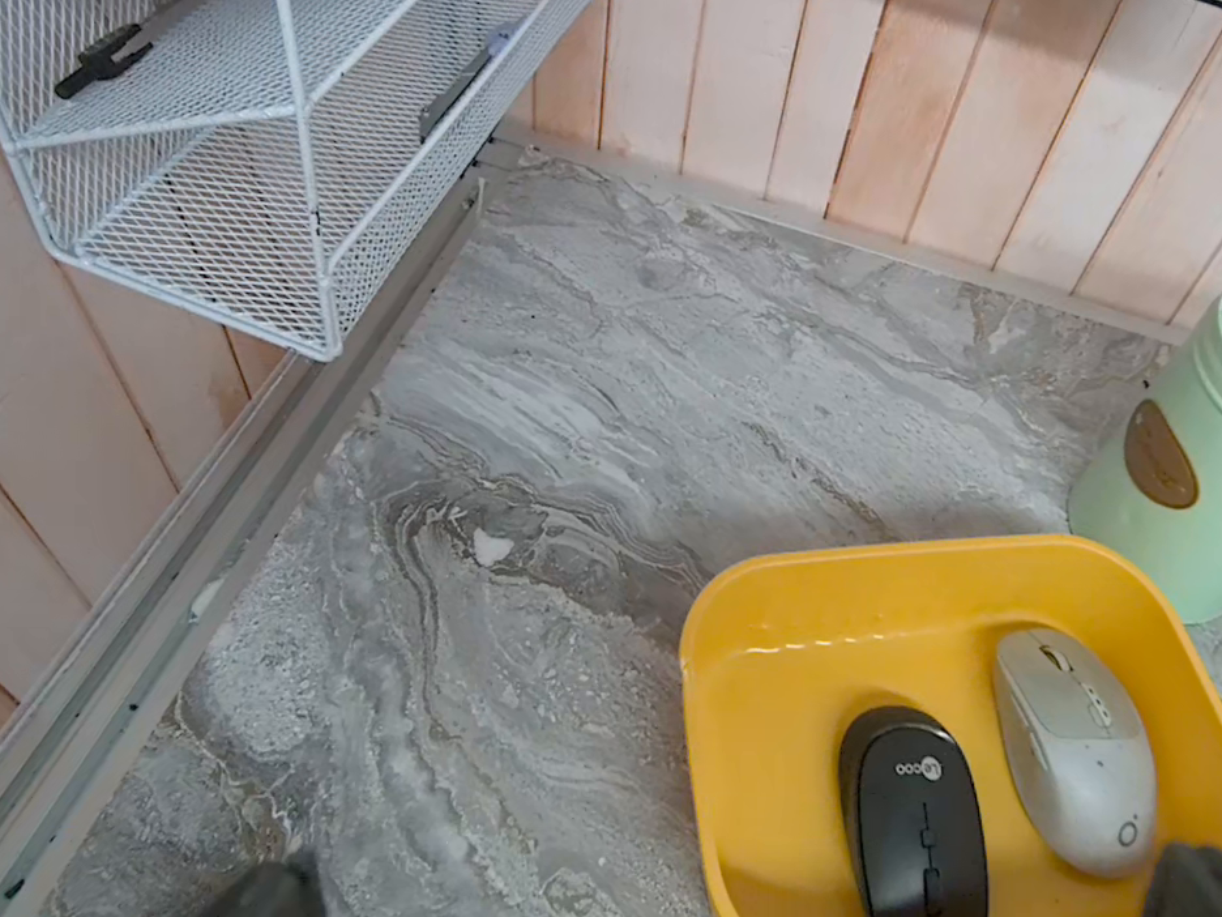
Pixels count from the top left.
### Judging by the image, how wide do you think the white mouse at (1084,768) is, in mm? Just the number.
61

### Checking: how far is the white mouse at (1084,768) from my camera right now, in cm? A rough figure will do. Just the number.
38

